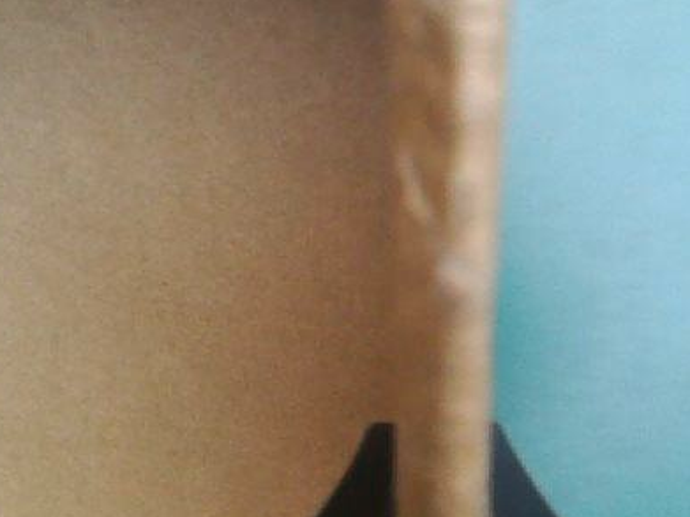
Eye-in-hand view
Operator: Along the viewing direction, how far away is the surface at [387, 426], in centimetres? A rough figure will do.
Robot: 12 centimetres
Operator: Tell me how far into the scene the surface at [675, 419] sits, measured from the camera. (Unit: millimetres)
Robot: 202 millimetres
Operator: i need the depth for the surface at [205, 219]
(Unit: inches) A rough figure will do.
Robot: 6 inches
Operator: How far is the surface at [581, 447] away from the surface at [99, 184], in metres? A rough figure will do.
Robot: 0.13 metres
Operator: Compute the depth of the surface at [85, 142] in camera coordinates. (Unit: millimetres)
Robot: 152 millimetres
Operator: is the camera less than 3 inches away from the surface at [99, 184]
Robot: no
